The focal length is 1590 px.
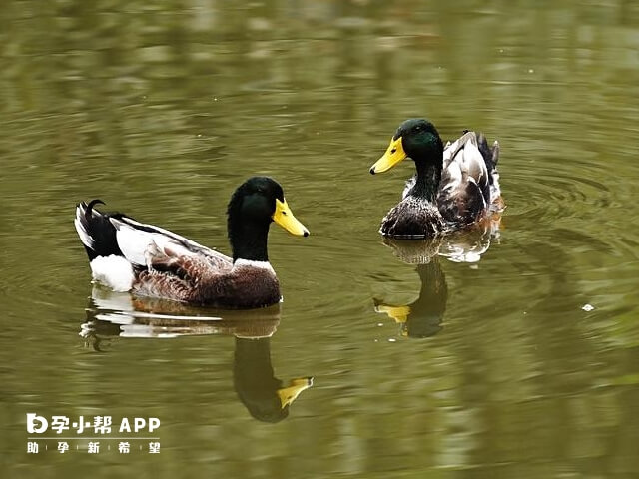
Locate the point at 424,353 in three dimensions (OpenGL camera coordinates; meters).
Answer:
(0.66, -0.72, -10.02)

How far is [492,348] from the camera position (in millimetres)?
9984

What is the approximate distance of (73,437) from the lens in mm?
8977

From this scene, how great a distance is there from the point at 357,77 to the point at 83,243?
19.5ft

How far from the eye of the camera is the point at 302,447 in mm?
8750

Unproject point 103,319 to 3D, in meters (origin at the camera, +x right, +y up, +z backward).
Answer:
(-1.49, -0.56, -11.02)

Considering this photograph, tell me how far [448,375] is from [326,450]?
121 cm

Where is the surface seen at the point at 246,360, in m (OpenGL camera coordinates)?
(-0.47, -0.77, -10.16)

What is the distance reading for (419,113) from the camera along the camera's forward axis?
1605 cm

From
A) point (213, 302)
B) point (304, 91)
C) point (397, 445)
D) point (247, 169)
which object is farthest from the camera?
point (304, 91)

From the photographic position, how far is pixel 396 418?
355 inches

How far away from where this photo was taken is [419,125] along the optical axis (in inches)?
546

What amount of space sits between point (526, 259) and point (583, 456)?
3668 millimetres

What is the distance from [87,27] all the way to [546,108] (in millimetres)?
6420

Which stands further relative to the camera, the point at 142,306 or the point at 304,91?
the point at 304,91

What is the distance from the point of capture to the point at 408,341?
1031cm

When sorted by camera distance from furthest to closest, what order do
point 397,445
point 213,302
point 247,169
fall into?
point 247,169 → point 213,302 → point 397,445

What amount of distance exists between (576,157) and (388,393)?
5.99 metres

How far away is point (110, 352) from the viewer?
33.7 feet

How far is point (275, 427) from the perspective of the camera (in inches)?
357

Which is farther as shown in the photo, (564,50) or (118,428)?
(564,50)

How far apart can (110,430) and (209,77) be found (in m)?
9.01

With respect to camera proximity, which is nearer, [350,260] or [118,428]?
[118,428]
